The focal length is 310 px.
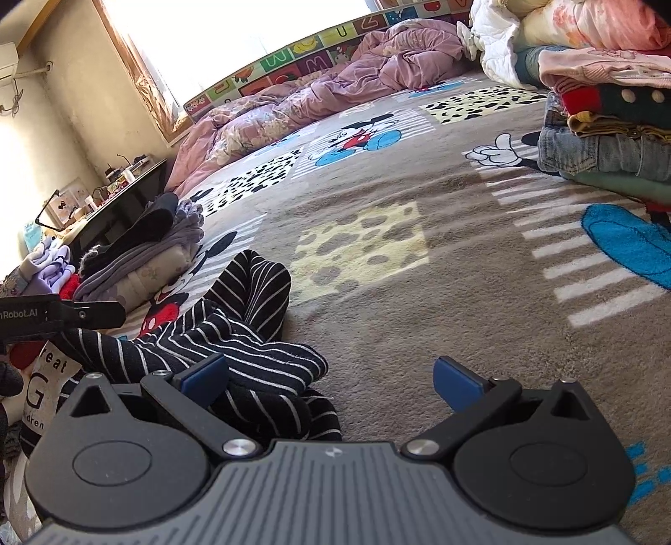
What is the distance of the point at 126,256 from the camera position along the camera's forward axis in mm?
434

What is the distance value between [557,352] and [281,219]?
1.260ft

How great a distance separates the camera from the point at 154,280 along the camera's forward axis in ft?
1.470

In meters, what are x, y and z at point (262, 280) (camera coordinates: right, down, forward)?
(-0.061, -0.002, 0.272)

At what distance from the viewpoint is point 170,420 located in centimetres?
6.8

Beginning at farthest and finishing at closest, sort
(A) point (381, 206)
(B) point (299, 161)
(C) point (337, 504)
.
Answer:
1. (B) point (299, 161)
2. (A) point (381, 206)
3. (C) point (337, 504)

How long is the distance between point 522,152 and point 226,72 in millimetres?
1742

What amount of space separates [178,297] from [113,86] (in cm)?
204.0

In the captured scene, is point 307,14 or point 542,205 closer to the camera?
point 542,205

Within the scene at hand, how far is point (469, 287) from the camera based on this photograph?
0.207 m

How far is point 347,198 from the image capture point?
0.403 metres

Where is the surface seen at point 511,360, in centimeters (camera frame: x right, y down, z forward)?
(10.2, 4.4, 15.2)

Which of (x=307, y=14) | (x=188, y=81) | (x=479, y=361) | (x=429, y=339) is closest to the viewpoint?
(x=479, y=361)

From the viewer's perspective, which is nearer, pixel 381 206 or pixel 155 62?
pixel 381 206

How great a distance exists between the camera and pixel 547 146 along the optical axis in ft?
0.769

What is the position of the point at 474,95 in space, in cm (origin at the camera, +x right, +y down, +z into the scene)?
(37.0, -48.4, 63.9)

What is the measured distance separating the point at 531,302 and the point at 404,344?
8.9 cm

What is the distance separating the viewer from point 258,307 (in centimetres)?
25.6

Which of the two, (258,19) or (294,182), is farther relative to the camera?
(258,19)

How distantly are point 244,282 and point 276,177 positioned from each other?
449mm

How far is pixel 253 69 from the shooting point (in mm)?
1351

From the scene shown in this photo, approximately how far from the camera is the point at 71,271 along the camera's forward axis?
0.484 metres

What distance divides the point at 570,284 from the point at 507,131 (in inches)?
13.57
